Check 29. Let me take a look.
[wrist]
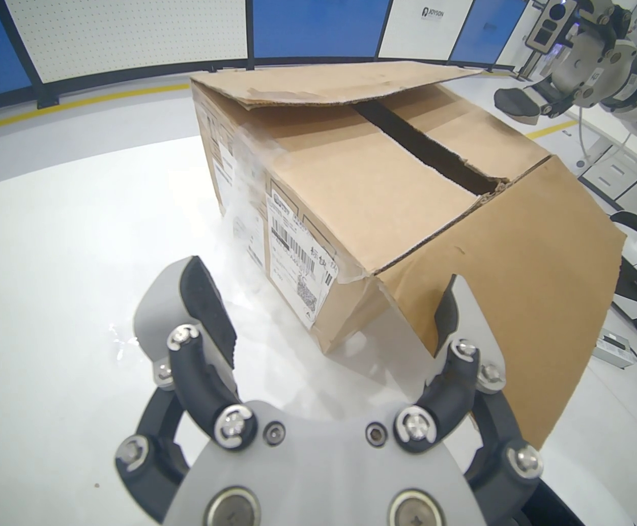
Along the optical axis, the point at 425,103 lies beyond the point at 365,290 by 0.15 m.
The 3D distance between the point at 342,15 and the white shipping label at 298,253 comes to 2.92 m.
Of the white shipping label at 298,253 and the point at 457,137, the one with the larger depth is the point at 457,137.
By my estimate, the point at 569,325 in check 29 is 0.13 m from the camera.
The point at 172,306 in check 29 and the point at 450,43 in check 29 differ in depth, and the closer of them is the point at 172,306 in check 29.
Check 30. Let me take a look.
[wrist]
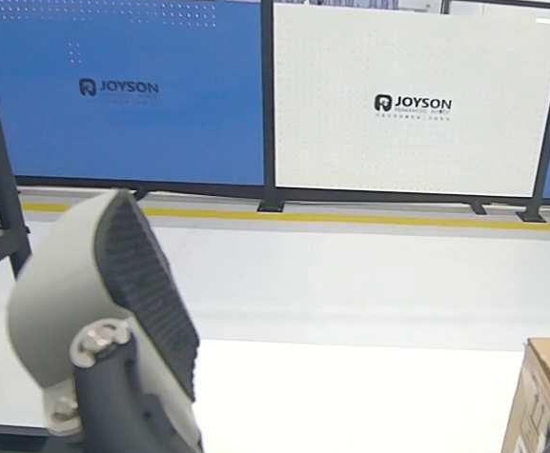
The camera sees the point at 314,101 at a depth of 2.29 m.
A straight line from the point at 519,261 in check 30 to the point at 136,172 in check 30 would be 2.00 m long.
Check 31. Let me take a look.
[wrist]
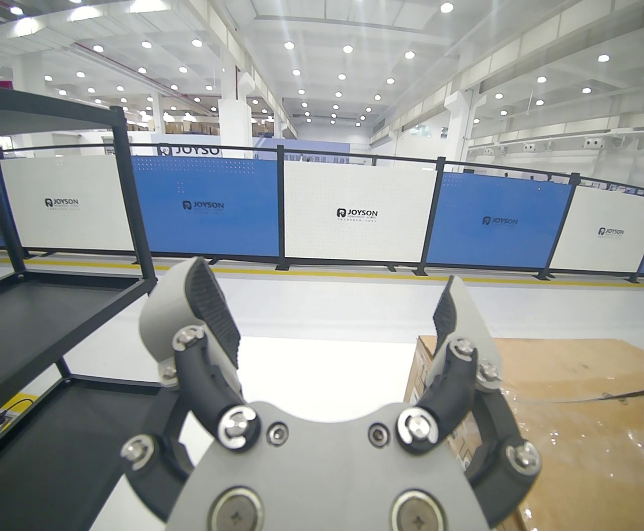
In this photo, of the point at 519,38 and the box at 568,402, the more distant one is the point at 519,38.
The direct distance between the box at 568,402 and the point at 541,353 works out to 0.09 m.
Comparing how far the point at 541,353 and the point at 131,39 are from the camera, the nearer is the point at 541,353.
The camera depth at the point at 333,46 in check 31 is 4.68 m.
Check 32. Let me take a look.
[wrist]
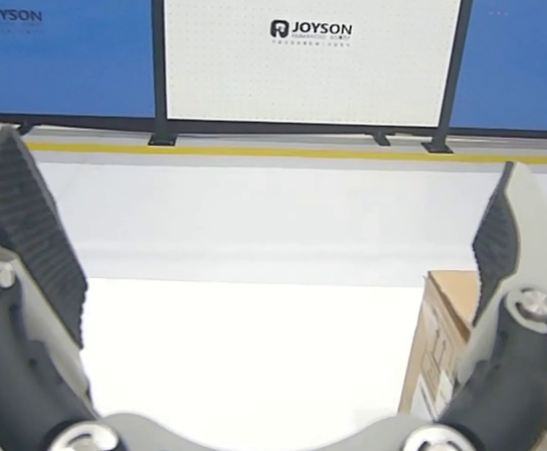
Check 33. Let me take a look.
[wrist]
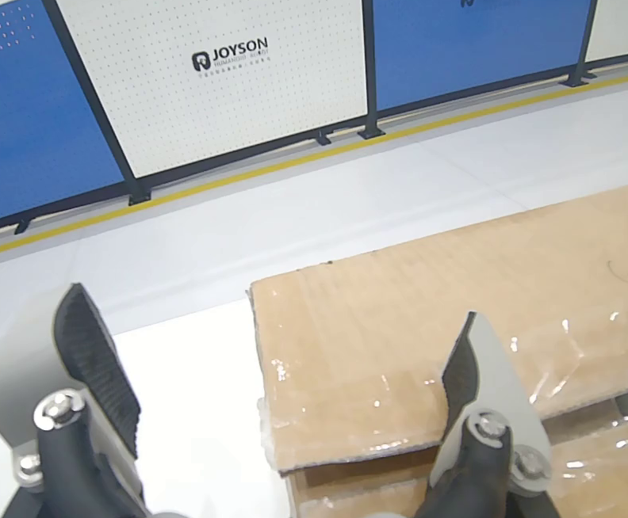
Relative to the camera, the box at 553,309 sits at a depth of 0.15 m.
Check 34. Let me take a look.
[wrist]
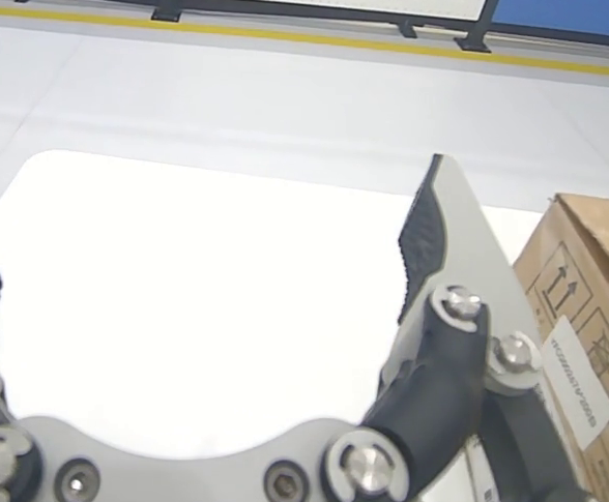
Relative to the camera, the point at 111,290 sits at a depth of 0.37 m.
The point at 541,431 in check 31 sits 0.17 m from the camera.
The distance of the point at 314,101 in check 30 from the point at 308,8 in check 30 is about 0.44 m.
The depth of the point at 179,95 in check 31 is 5.09 m.
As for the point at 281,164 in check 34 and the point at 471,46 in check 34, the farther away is the point at 471,46 in check 34.
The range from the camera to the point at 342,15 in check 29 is 2.06 m.
